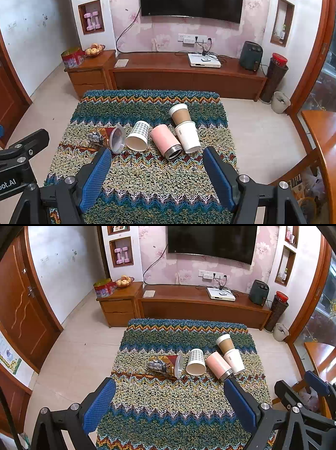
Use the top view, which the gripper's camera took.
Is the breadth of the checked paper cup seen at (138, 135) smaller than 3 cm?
No.
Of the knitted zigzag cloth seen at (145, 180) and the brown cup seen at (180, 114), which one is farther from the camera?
The brown cup.
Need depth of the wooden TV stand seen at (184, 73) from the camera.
138.9 cm.
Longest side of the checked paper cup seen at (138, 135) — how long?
9.7 cm.
